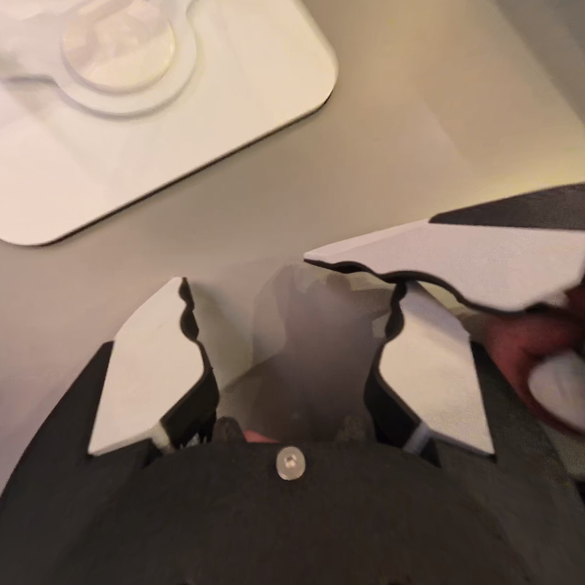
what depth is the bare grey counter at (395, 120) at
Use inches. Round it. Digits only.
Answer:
6
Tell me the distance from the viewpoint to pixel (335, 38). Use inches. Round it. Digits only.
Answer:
7
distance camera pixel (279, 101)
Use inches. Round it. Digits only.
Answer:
6
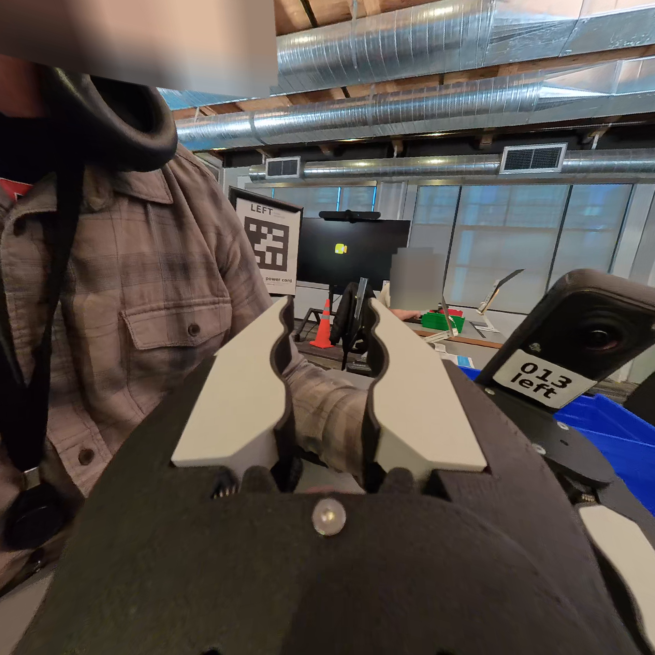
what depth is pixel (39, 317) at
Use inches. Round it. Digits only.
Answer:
8
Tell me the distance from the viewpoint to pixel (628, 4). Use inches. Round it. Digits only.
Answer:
68
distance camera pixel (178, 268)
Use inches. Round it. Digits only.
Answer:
11
